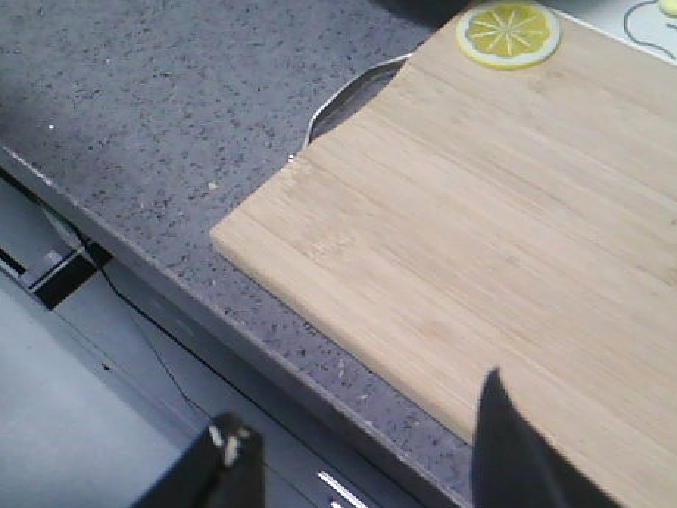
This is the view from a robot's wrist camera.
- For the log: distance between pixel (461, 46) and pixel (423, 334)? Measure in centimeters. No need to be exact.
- Around 18 centimeters.
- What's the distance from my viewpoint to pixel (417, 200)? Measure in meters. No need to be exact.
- Around 0.36 meters.
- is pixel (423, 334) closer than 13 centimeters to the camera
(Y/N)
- N.
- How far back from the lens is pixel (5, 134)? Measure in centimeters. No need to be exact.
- Around 43 centimeters.
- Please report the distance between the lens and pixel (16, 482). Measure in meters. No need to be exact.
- Around 1.18 meters.
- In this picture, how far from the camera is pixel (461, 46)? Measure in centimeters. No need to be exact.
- Around 41 centimeters.
